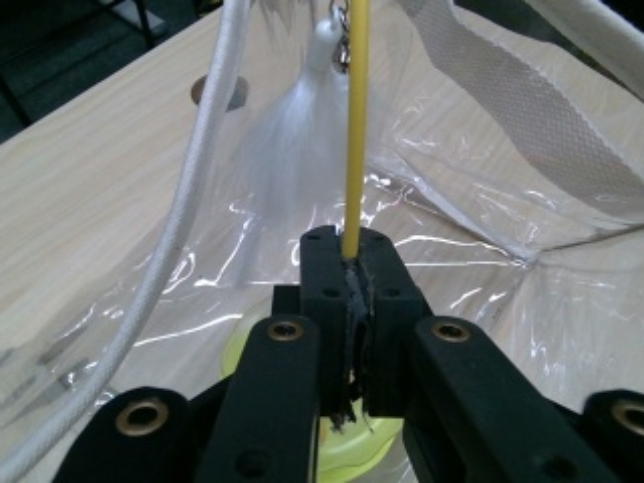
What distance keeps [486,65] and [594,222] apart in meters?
0.214

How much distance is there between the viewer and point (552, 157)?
154 millimetres

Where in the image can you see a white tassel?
(298, 141)

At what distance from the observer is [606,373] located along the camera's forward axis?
10.29 inches

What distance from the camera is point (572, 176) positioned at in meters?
0.150

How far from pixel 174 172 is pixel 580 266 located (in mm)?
289

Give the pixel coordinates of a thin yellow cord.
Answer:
[357, 119]

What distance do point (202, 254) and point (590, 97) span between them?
1.176 ft

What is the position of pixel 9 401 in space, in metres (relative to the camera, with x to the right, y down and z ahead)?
(-0.168, 0.086, 0.225)

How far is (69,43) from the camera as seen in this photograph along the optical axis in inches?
52.23

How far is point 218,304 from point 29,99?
1.279 metres

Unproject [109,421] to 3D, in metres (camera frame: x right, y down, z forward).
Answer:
(-0.028, 0.023, 0.055)

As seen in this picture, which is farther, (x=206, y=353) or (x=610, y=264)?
(x=610, y=264)

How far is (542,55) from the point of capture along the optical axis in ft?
1.363

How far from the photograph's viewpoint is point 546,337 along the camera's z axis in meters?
0.270

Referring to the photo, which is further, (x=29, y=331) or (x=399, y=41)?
(x=399, y=41)

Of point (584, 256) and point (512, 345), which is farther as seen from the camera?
point (584, 256)

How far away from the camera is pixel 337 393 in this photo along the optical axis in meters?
0.085

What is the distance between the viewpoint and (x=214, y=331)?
254 mm
